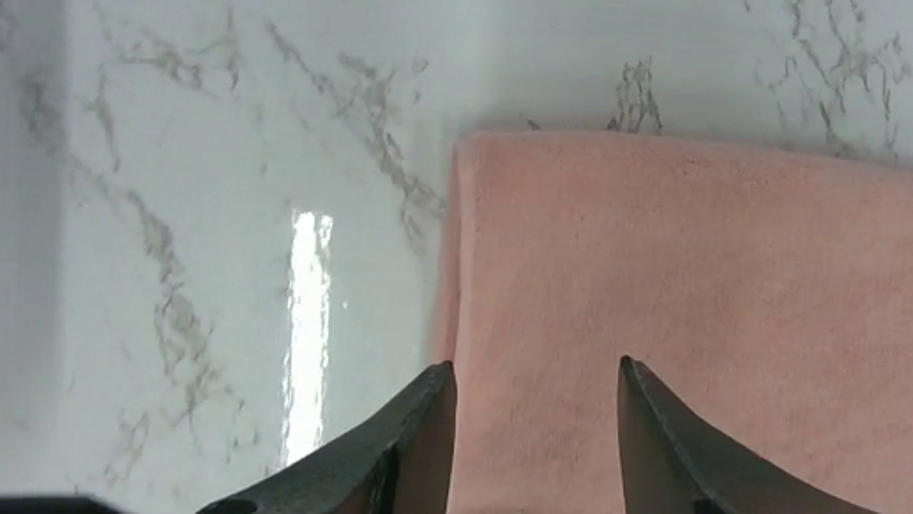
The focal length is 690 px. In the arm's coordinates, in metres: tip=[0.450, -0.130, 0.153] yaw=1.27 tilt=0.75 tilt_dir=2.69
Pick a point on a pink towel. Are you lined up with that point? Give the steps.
Pink towel: pixel (878, 325)
Where the gripper would land, going straight down: (491, 292)
Offset right in the picture ≈ 0.170 m
Offset up in the picture ≈ -0.018 m
Picture right, in the arm's axes = (cos(yaw), sin(yaw)) = (cos(1.27), sin(1.27)) = (0.296, 0.955)
Picture up, in the arm's axes = (-sin(yaw), cos(yaw)) = (-0.955, 0.296)
Move = offset right × picture right + offset up × picture up = 0.170 × (0.296, 0.955) + (-0.018) × (-0.955, 0.296) = (0.068, 0.157) m
Goal = tip + move = (0.450, -0.130) + (0.068, 0.157) = (0.518, 0.027) m
Distance to move = √(0.068² + 0.157²) = 0.171 m
Lined up (within 0.02 m)? 0.171 ≥ 0.02, so no
